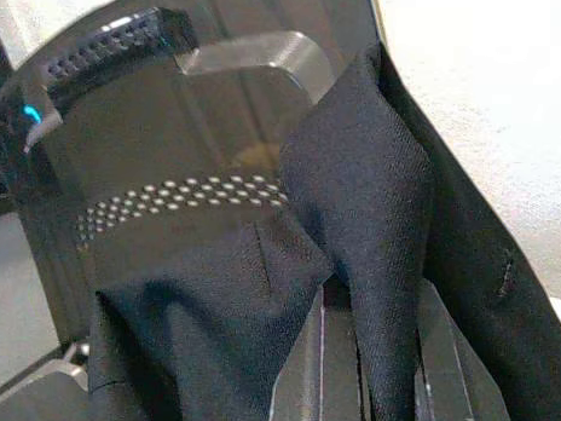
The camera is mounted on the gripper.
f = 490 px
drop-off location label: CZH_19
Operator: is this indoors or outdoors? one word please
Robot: indoors
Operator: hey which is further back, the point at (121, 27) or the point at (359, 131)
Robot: the point at (121, 27)
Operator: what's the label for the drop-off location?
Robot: it's CZH_19
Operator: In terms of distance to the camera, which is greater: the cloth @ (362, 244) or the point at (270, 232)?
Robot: the point at (270, 232)
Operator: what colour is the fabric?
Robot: the fabric is a dark navy or black colour.
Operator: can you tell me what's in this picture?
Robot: a piece of dark fabric hangs close to the camera, in front of a dark plastic surface with rows of small holes, with a pale wall to the right.
